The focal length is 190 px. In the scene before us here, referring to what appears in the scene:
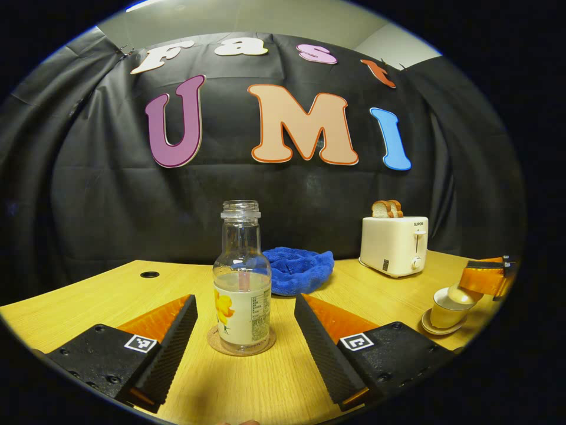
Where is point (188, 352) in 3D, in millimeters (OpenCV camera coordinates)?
(-98, 187, 141)

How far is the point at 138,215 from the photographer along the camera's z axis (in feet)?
1.495

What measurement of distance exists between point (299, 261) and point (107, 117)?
892 millimetres

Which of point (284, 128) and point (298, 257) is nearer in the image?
point (298, 257)

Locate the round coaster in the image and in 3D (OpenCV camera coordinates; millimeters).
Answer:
(221, 347), at (-61, 182, 160)

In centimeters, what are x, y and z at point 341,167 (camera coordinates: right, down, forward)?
(18.4, -15.4, 55.3)

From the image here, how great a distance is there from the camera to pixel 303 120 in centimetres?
52.3

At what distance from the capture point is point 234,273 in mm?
156

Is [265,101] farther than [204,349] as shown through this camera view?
Yes

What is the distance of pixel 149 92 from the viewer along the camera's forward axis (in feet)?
1.433

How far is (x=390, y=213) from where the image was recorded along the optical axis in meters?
0.438

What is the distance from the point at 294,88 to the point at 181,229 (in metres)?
0.650

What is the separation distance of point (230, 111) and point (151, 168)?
0.319m

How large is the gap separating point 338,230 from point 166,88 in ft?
2.709

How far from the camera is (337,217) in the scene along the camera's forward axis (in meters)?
0.563

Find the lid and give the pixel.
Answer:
[458, 293]

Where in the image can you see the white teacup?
(441, 316)

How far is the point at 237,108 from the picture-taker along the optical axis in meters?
0.492

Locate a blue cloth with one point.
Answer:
(298, 270)

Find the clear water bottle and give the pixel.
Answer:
(242, 296)

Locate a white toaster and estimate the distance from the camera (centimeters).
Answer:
(394, 244), 39.2 centimeters

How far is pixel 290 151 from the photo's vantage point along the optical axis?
517 millimetres
